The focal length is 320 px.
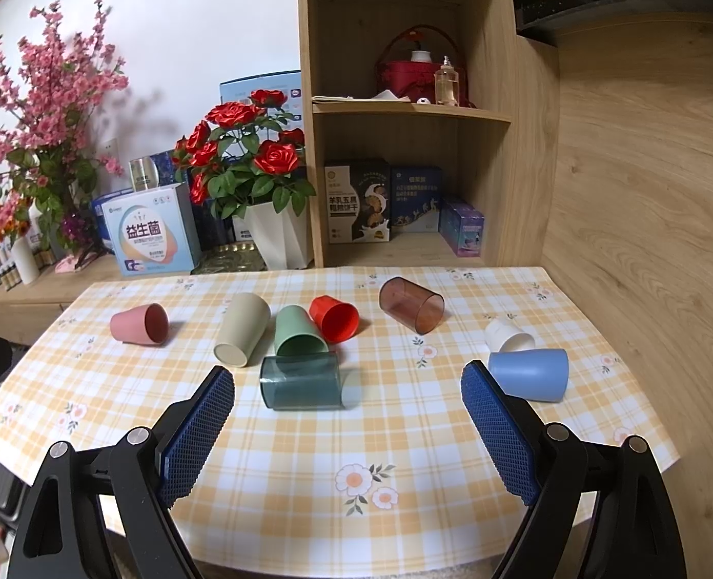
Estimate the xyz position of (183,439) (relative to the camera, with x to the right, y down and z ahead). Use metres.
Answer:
(-0.047, 0.042, 0.071)

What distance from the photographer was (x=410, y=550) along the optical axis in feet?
0.707

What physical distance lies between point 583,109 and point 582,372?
49.5cm

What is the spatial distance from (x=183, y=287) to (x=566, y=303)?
838 millimetres

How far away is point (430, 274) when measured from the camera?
67.5cm

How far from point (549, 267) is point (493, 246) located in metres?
0.151

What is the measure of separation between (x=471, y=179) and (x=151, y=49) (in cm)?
113.9

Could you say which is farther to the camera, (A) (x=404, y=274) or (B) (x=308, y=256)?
(B) (x=308, y=256)

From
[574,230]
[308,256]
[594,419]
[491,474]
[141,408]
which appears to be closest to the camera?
[491,474]

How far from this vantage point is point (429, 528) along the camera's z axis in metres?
0.235

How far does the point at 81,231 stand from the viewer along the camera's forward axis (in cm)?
84.5

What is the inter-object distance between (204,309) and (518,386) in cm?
55.0

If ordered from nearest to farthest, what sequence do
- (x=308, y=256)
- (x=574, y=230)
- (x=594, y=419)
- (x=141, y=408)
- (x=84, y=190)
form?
(x=594, y=419) < (x=141, y=408) < (x=574, y=230) < (x=308, y=256) < (x=84, y=190)

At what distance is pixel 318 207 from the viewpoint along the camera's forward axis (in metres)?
0.623

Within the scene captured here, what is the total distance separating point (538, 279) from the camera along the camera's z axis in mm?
646

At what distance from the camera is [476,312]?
0.546 metres

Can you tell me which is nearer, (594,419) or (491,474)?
(491,474)

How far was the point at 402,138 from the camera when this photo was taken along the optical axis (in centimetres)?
86.9

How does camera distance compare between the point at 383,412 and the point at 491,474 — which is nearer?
the point at 491,474

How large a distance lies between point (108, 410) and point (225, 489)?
0.770 feet

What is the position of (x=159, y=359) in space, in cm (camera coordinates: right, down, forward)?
(-32.2, 11.7, 44.0)

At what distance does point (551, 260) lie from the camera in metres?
0.645

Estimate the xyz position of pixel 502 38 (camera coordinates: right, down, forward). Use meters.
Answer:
(0.322, -0.538, 0.468)
